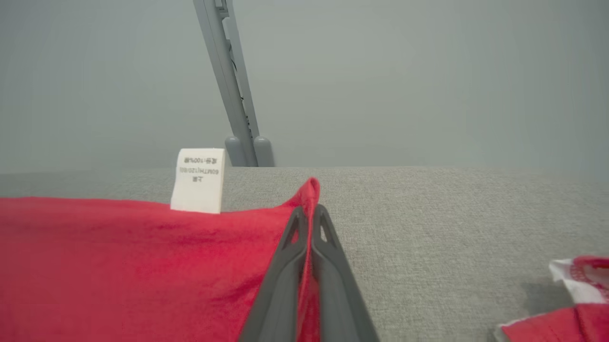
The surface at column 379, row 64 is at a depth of 41.4 centimeters.
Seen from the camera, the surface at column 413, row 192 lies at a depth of 20.5 centimeters.
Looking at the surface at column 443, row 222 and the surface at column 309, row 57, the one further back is the surface at column 309, row 57.
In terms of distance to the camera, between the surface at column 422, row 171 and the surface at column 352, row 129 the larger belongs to the surface at column 352, row 129.
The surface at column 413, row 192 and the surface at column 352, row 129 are 32.1 centimeters apart.
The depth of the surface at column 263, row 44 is 41.3 centimeters.
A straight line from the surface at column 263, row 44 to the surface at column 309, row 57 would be 8.4 centimeters long.
